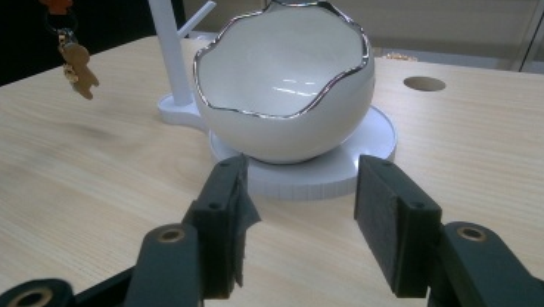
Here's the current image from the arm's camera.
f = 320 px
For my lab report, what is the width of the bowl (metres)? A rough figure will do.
~0.12 m

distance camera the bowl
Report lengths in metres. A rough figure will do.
~0.28 m

